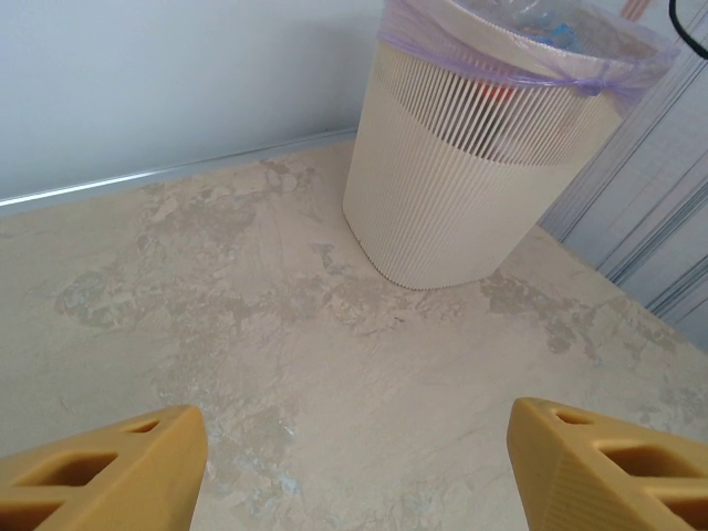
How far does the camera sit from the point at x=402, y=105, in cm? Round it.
Approximately 43 centimetres
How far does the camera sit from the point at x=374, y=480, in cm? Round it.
Approximately 36 centimetres
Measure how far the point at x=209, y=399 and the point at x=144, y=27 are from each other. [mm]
Approximately 447 millimetres
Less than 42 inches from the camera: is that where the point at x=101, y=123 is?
Yes
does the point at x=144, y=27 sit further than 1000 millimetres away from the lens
No
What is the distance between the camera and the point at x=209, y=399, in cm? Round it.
Approximately 38 centimetres
